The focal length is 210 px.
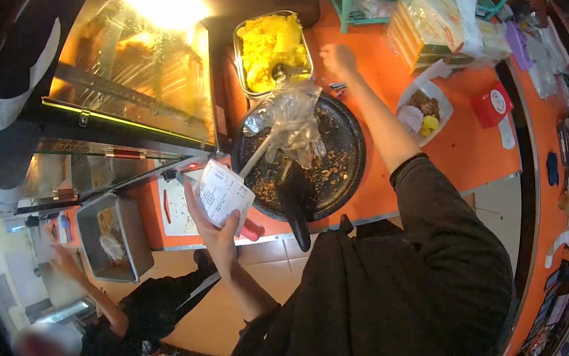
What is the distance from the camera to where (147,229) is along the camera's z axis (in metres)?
0.674

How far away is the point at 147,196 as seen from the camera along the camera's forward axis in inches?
27.23

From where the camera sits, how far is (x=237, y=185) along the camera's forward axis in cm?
33.1

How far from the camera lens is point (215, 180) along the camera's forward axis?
314mm

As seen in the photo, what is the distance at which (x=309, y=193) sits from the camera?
1.791ft

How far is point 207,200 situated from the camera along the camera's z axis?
0.312 m

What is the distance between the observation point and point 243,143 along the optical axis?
56.1 centimetres

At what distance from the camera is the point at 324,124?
542mm

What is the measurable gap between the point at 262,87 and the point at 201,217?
1.335 feet

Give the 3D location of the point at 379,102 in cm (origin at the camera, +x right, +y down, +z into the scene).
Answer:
(17.1, -13.8, 34.2)

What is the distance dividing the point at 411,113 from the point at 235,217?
499 millimetres

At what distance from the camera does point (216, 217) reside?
0.313 m

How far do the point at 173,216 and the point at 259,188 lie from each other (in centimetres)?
36.2

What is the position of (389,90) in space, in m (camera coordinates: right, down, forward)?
(0.306, -0.259, 0.530)

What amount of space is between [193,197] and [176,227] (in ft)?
1.517

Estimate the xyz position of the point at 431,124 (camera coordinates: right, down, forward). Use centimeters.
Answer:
(41.4, -15.6, 48.0)
